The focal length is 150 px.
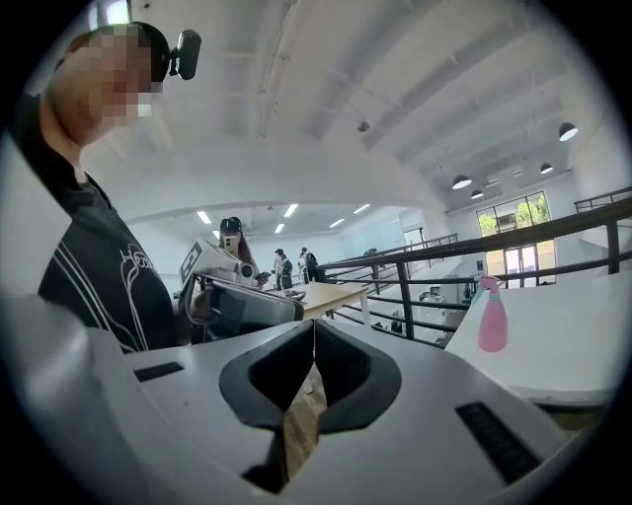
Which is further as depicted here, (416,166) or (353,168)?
(416,166)

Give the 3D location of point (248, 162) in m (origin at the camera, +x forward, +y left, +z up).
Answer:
(2.187, 1.150, 1.483)

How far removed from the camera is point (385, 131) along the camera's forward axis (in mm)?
2767

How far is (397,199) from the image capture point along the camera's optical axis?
3742 millimetres

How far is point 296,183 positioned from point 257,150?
943 mm

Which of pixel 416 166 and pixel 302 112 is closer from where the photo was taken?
pixel 302 112

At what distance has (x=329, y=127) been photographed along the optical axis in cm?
243.3

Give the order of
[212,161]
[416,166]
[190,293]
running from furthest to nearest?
[416,166] → [212,161] → [190,293]

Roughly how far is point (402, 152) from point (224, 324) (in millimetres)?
5312

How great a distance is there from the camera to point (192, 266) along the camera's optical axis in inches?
6.06

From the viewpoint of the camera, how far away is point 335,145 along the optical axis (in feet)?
9.763

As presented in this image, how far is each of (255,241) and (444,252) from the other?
6639mm

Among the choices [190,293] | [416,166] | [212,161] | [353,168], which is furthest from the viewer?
[416,166]

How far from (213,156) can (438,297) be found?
24.887ft

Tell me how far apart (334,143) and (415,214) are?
4244 millimetres

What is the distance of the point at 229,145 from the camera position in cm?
204.8

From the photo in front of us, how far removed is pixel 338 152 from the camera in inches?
118.03

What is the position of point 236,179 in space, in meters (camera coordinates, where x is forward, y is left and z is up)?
(2.104, 1.284, 1.140)

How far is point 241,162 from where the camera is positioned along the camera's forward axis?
214.0cm

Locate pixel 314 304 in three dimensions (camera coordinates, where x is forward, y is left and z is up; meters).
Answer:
(1.164, 0.016, -0.441)

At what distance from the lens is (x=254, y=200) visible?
2209mm

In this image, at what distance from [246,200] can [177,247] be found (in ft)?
13.191

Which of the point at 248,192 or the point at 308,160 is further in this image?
the point at 308,160
